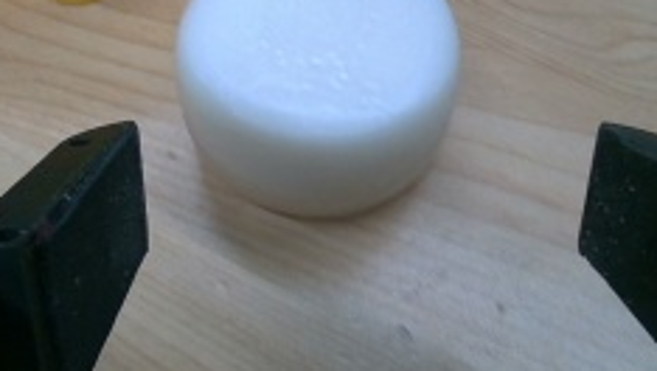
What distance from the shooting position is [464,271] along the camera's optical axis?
0.476 feet

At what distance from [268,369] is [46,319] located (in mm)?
74

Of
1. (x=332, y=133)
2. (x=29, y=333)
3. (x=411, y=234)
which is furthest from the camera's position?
(x=411, y=234)

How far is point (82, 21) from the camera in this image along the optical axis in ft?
0.584

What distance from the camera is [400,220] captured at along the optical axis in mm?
151

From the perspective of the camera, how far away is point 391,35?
0.426 feet

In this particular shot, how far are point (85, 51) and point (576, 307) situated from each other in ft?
0.478

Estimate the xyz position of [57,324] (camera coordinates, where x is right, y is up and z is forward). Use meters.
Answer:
(-0.029, -0.015, 0.067)

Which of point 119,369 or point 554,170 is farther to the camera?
point 554,170

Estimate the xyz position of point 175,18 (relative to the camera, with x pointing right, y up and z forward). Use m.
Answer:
(-0.046, 0.050, 0.179)

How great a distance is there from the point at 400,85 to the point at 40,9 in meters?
0.120

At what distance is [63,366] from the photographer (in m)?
0.068

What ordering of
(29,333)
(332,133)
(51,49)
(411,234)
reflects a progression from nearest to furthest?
1. (29,333)
2. (332,133)
3. (411,234)
4. (51,49)

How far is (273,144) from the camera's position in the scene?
0.123m

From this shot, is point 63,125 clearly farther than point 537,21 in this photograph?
No

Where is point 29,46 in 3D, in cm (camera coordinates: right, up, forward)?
(-8.7, 4.1, 17.3)

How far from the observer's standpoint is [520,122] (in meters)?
0.165

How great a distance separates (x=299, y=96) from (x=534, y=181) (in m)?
0.070

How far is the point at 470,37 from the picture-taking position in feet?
0.588

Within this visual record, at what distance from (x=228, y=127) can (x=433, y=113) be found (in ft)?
0.141

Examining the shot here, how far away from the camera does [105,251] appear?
0.079m
